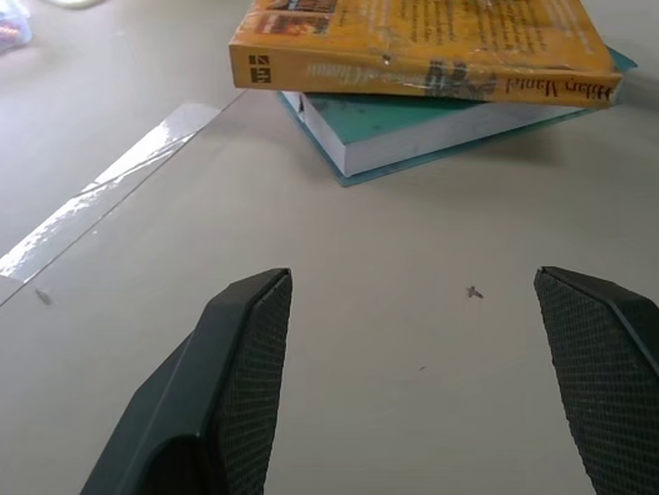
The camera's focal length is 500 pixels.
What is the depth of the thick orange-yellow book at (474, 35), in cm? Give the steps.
True span ≈ 23.5 cm
Edges: (241, 23), (601, 42)
Apparent span = √((601 − 241)² + (42 − 23)²) = 361 px
Distance = focal length × true span ÷ apparent span = 500 × 23.5 ÷ 361 = 32.5 cm
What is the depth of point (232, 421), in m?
0.065
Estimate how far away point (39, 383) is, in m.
0.204
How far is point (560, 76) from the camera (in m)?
0.295
